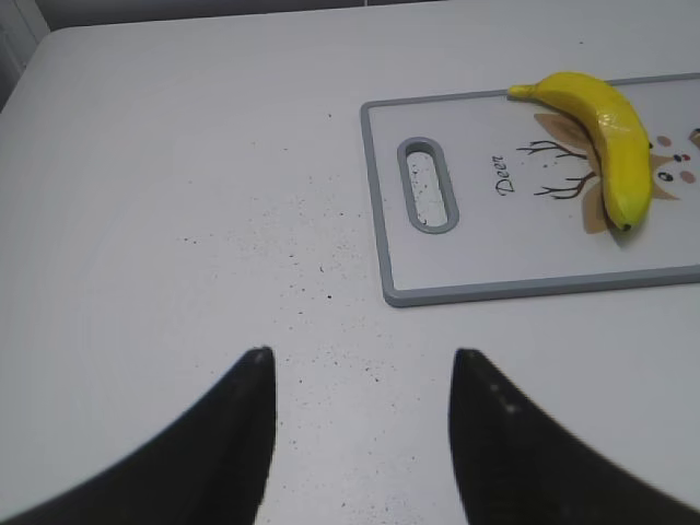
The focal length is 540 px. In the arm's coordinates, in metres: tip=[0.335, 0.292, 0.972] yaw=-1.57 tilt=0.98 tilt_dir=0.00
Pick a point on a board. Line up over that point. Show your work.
Board: at (459, 268)
Going straight down, the gripper lands: below the picture
Error right in the picture ~ 0.076 m
Error up in the picture ~ 0.177 m
Picture right, in the arm's axes = (cos(yaw), sin(yaw)) = (cos(-1.57), sin(-1.57)) = (0.001, -1.000)
Picture up, in the arm's axes = (-sin(yaw), cos(yaw)) = (1.000, 0.001)
Move = error right * picture right + error up * picture up = 0.076 * (0.001, -1.000) + 0.177 * (1.000, 0.001) = (0.177, -0.076) m
New position = tip + move = (0.335, 0.292) + (0.177, -0.076) = (0.512, 0.216) m
Length of the move = sqrt(0.177**2 + (-0.076)**2) = 0.193 m
Lined up before the move (within 0.02 m)? 0.193 >= 0.02, so no
